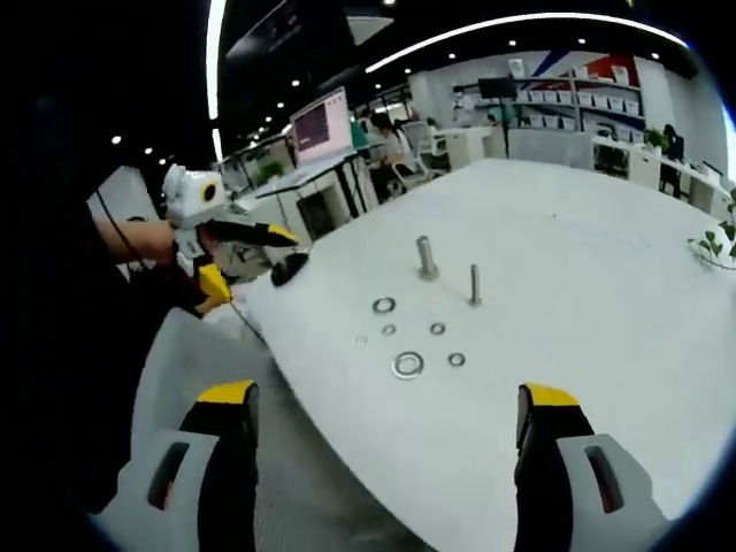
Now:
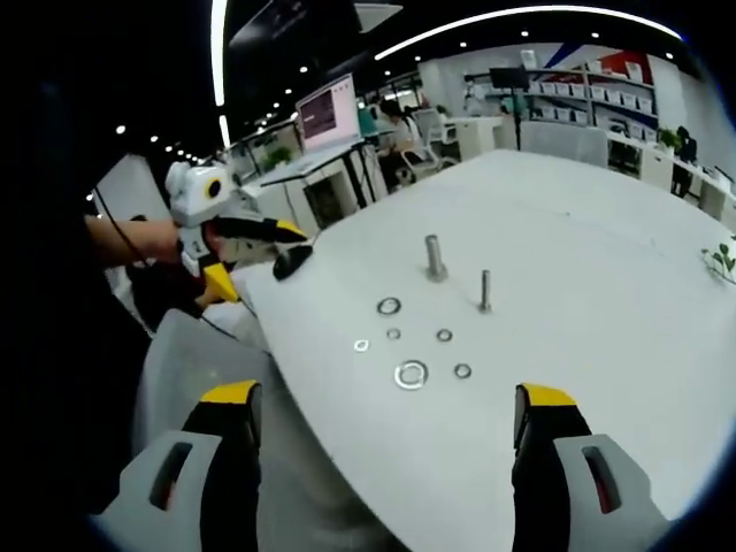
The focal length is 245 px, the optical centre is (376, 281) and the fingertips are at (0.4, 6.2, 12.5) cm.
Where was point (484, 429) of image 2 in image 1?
[481, 412]
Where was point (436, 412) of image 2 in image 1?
[433, 398]
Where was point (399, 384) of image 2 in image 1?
[396, 374]
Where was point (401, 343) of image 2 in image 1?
[397, 337]
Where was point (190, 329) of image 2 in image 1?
[190, 329]
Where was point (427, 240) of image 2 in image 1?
[418, 242]
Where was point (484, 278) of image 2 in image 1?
[474, 274]
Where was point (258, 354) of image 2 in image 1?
[256, 355]
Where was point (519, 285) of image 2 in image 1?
[507, 280]
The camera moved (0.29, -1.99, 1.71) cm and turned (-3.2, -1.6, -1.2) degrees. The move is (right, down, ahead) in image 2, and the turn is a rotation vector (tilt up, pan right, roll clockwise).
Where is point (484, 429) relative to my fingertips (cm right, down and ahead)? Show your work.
Match in image 1: (481, 412)
Lens distortion: too large to triangulate
Depth by eye ≈ 17.6 cm
Right of the camera ≈ 9.8 cm
Down from the camera ≈ 13.5 cm
From the fingertips = (right, down, depth) − fingertips = (9.8, 13.5, 17.6) − (0.4, 6.2, 12.5) = (9.4, 7.3, 5.1) cm
Between the fingers? no
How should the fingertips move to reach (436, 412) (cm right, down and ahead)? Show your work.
Match in image 1: (433, 398)
Lens distortion: too large to triangulate
Depth by eye ≈ 20.6 cm
Right of the camera ≈ 5.8 cm
Down from the camera ≈ 12.6 cm
From the fingertips = (right, down, depth) − fingertips = (5.8, 12.6, 20.6) − (0.4, 6.2, 12.5) = (5.4, 6.4, 8.1) cm
Between the fingers? no
